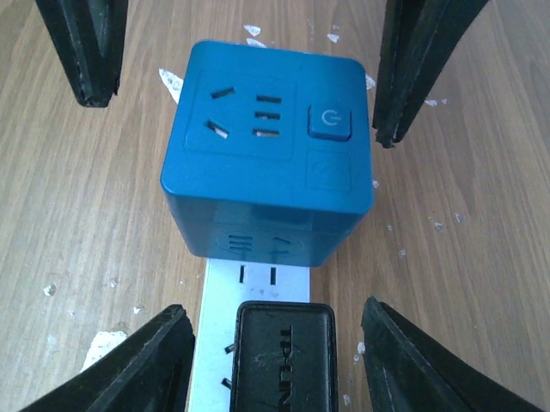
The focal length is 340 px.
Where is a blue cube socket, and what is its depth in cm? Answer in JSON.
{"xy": [266, 178], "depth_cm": 9.2}
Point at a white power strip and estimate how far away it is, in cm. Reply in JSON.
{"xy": [234, 283], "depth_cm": 13.7}
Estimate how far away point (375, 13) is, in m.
0.258
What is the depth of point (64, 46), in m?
0.089
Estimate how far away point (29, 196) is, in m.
0.171
